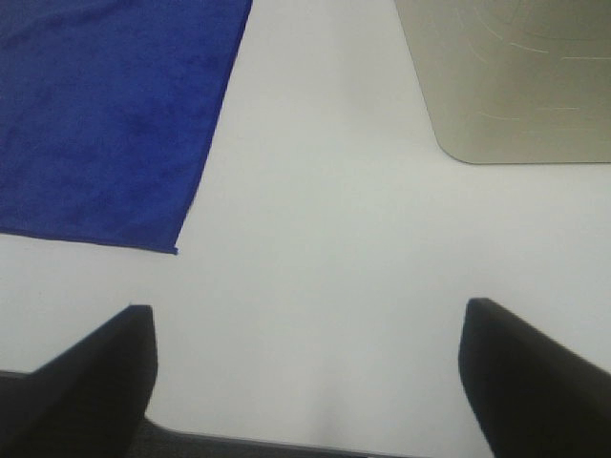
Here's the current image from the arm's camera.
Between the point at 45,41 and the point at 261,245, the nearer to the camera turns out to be the point at 261,245.
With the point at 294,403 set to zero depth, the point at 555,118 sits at 5cm.
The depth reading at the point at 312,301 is 34cm.
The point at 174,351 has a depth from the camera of 32cm.
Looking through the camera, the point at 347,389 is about 31cm away.
